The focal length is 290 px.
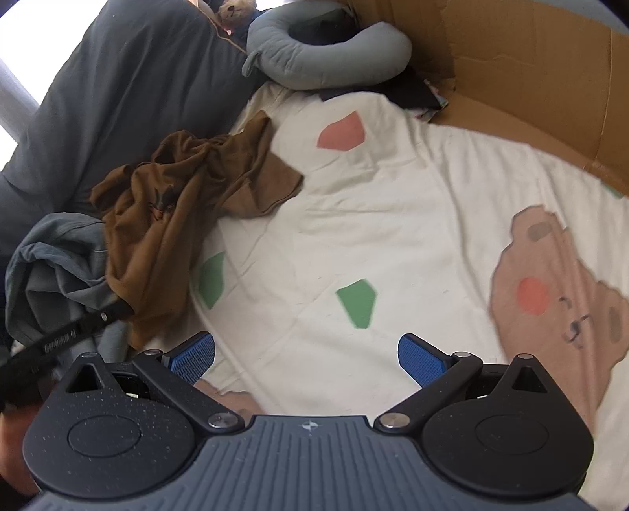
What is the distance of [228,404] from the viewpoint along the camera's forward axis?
29.0cm

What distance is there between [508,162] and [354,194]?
0.666 feet

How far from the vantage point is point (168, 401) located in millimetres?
63

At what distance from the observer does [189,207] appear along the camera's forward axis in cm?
39.0

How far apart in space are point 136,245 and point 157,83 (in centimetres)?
28.3

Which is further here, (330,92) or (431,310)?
(330,92)

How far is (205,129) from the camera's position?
1.481ft

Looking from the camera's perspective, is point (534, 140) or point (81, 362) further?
point (534, 140)

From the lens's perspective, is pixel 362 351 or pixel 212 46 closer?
pixel 362 351

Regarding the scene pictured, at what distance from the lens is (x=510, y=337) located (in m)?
0.207

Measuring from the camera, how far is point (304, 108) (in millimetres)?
397

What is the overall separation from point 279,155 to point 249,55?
0.183 m

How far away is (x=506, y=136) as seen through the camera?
0.329 m

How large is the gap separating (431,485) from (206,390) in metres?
0.330

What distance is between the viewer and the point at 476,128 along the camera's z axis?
14.13 inches

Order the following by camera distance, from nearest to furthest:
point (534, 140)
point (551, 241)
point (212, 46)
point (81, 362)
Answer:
point (81, 362) < point (551, 241) < point (534, 140) < point (212, 46)

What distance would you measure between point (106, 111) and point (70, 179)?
14.8 cm

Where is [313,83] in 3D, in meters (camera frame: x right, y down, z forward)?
(0.001, -0.277, 0.377)

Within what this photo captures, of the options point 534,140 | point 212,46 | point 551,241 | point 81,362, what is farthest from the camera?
point 212,46

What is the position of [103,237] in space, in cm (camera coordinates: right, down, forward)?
(-34.0, -4.9, 38.3)

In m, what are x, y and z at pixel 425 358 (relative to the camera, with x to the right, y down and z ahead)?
(0.043, 0.034, 0.102)

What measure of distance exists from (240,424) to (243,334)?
28.1 cm

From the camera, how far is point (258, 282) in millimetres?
351
